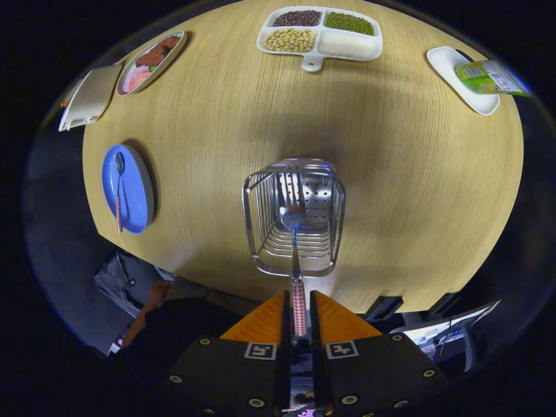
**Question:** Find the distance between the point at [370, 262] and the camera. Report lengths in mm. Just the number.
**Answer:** 247

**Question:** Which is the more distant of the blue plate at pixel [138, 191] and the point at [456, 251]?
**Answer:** blue plate at pixel [138, 191]

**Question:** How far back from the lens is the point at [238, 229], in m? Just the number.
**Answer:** 0.279

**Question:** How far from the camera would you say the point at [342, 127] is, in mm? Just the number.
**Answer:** 183

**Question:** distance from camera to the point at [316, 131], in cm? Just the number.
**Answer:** 19.3

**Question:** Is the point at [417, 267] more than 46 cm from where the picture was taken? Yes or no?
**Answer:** no

